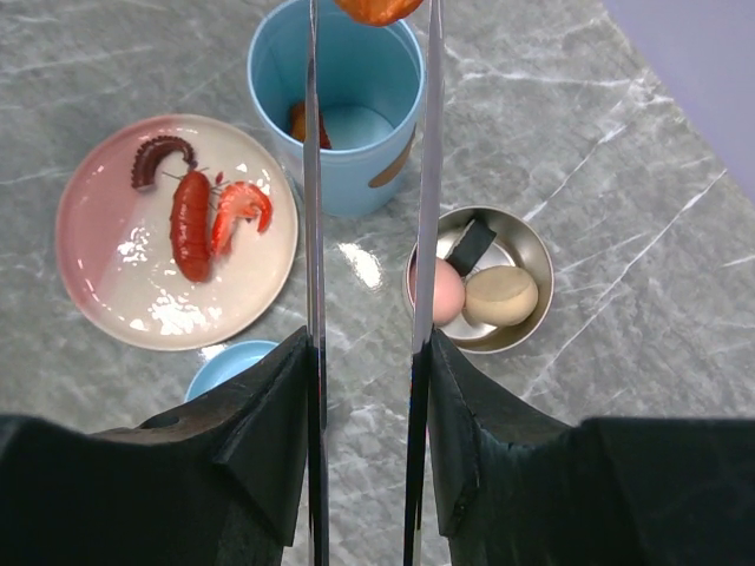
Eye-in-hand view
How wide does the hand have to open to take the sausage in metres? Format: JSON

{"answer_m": 0.031}

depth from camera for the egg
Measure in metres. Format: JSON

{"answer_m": 0.367}

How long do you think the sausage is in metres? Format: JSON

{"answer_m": 0.095}

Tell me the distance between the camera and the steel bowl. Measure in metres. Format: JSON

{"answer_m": 0.355}

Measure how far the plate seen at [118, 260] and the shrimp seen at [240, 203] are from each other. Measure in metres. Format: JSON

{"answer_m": 0.118}

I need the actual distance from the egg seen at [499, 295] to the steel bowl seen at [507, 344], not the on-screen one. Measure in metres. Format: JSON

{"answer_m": 0.040}

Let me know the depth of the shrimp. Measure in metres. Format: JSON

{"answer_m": 0.403}

